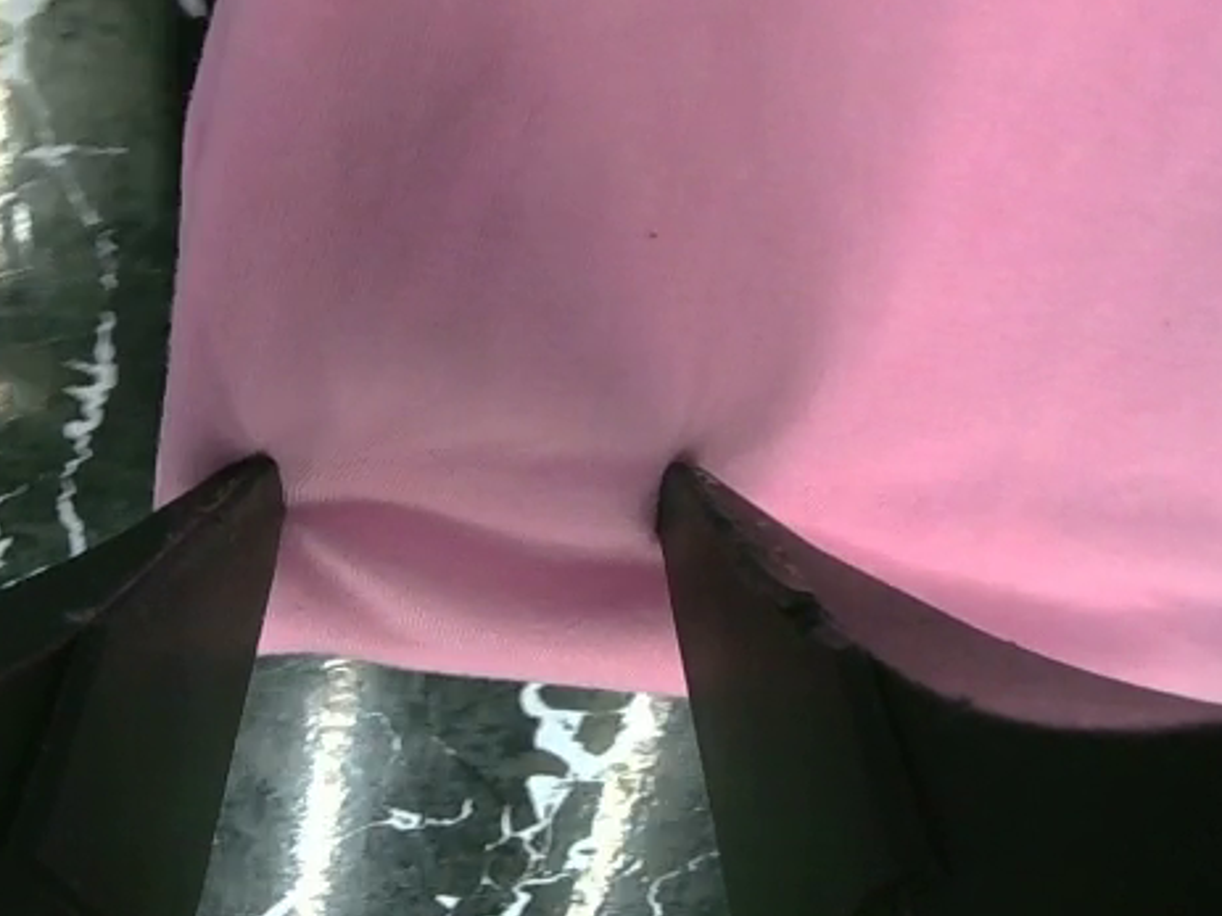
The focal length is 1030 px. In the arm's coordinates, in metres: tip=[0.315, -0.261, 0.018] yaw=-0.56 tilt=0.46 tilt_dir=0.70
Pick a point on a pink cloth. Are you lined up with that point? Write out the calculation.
Pink cloth: at (798, 104)
Where the gripper would land: (454, 482)
Offset right in the picture ≈ 0.043 m
Offset up in the picture ≈ 0.055 m
Picture right, in the arm's axes = (cos(yaw), sin(yaw)) = (cos(-0.56), sin(-0.56)) = (0.847, -0.531)
Picture up, in the arm's axes = (-sin(yaw), cos(yaw)) = (0.531, 0.847)
Move = offset right × picture right + offset up × picture up = 0.043 × (0.847, -0.531) + 0.055 × (0.531, 0.847) = (0.066, 0.024) m
Target = tip + move = (0.315, -0.261) + (0.066, 0.024) = (0.381, -0.237) m
Length of the move = √(0.066² + 0.024²) = 0.070 m
Lined up (within 0.02 m)? 0.070 ≥ 0.02, so no
